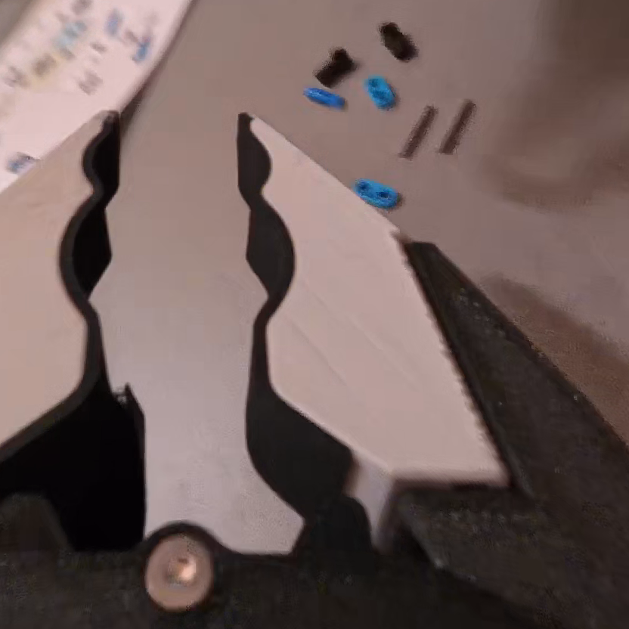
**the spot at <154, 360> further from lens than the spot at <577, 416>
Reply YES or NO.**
YES

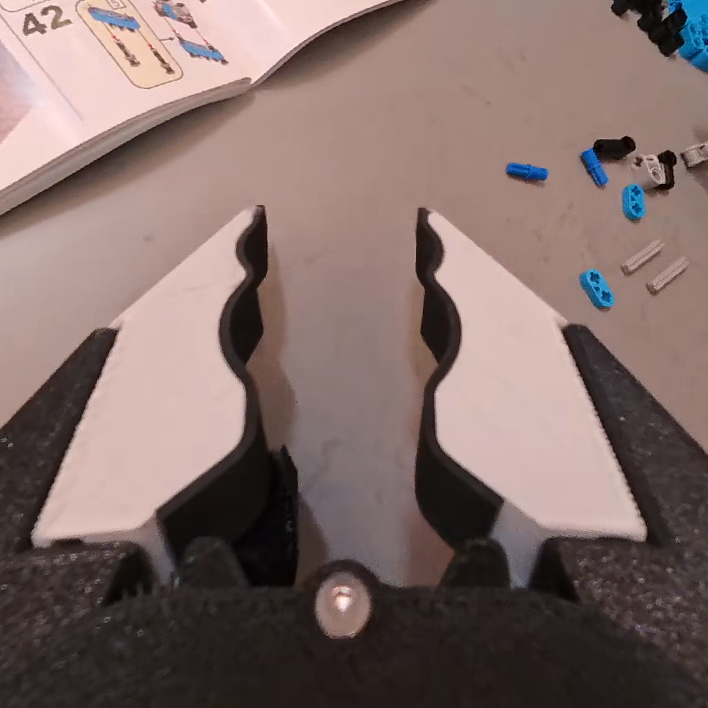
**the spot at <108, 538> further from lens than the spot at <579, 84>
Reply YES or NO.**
NO

